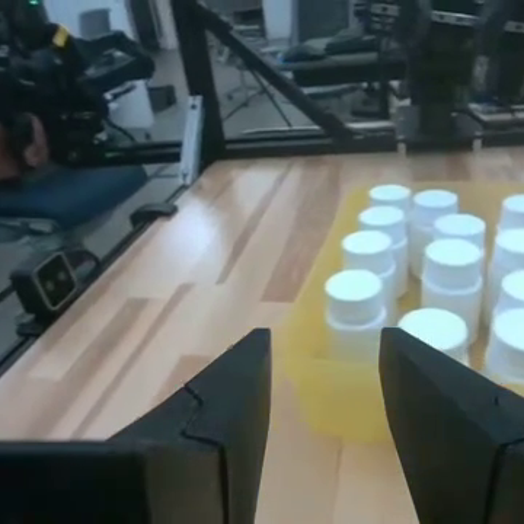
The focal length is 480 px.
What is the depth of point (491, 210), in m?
0.435
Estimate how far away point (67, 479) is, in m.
0.035
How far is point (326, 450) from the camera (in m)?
0.277
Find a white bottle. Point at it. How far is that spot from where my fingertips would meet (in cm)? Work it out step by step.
Where the fingertips would meet: pixel (327, 345), depth ≈ 10.9 cm
White bottle: pixel (355, 312), depth ≈ 28.5 cm
Forward = object depth - fingertip depth = 28.5 - 10.9 = 17.6 cm
Right of the fingertips ≈ 3.4 cm
Down from the fingertips ≈ 1.0 cm
Total distance = sqrt(forward^2 + right^2 + down^2) = sqrt(17.6^2 + 3.4^2 + 1.0^2) = 18.0 cm
